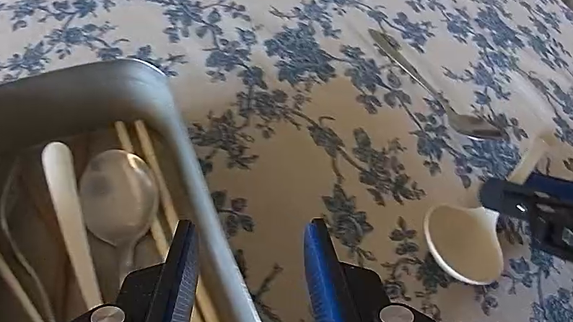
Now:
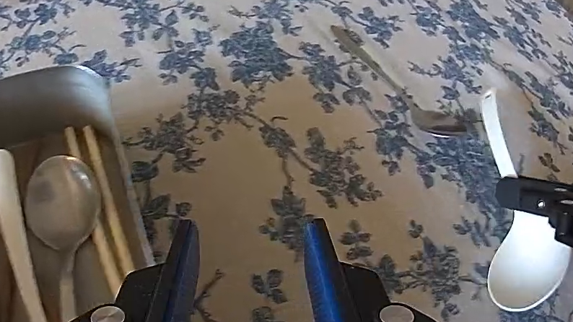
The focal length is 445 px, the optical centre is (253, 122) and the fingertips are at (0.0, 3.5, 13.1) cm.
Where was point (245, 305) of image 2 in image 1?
[303, 298]
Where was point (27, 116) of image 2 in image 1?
[75, 109]
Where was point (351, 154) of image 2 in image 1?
[396, 154]
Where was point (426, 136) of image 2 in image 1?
[463, 138]
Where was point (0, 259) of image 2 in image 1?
[53, 255]
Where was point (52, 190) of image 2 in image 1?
[109, 185]
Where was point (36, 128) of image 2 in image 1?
[84, 122]
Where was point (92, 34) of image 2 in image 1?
[134, 29]
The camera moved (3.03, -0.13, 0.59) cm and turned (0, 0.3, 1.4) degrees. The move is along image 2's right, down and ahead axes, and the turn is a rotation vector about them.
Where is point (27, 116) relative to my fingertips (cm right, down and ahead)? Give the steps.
In image 1: (75, 109)
Lens distortion: too large to triangulate
Depth by eye ≈ 23.4 cm
Right of the camera ≈ -13.1 cm
Down from the camera ≈ -0.3 cm
Offset = (right, down, depth) - fingertips = (-13.1, -0.3, 23.4) - (0.0, 3.5, 13.1) = (-13.1, -3.8, 10.3) cm
Would closing now pinch that exact spot? no
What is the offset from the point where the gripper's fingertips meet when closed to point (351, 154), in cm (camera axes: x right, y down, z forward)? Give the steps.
In image 1: (396, 154)
Lens distortion: too large to triangulate
Depth by eye ≈ 27.2 cm
Right of the camera = (x - centre x) * depth / focal length = (351 - 253) * 27.2 / 445 = 6.0 cm
Down from the camera = (y - centre y) * depth / focal length = (154 - 122) * 27.2 / 445 = 2.0 cm
Offset = (right, down, depth) - fingertips = (6.0, 2.0, 27.2) - (0.0, 3.5, 13.1) = (6.0, -1.5, 14.1) cm
Would closing now pinch that exact spot? no
